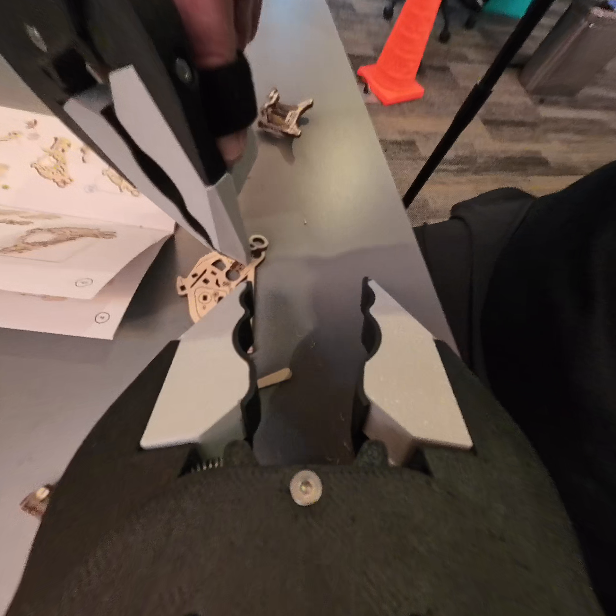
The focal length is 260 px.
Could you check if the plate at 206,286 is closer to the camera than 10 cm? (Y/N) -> N
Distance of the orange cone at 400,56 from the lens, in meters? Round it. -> About 1.31 m
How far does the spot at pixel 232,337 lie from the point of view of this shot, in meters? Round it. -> About 0.09 m
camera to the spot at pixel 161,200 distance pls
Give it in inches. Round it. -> About 5 in
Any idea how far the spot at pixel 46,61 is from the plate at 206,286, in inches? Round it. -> About 4 in
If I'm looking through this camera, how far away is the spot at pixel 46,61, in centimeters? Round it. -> About 9 cm
